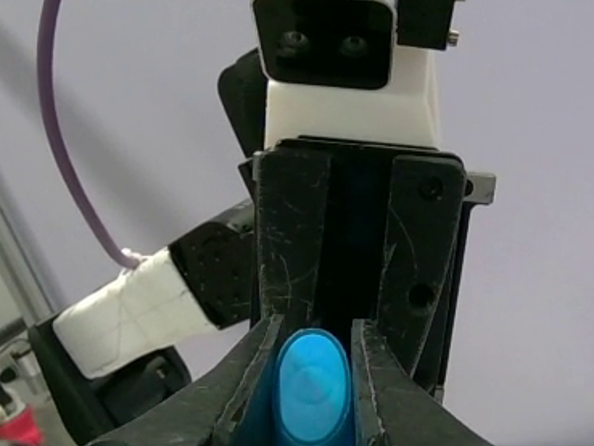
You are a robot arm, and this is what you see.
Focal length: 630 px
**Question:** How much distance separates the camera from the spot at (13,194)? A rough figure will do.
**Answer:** About 745 mm from the camera.

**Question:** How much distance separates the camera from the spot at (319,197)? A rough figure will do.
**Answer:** About 193 mm from the camera.

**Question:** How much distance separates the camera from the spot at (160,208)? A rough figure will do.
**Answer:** About 741 mm from the camera.

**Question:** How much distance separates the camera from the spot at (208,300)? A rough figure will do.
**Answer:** About 352 mm from the camera.

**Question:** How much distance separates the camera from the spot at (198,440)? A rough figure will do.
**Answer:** About 78 mm from the camera.

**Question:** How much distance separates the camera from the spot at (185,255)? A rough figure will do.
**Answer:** About 348 mm from the camera.

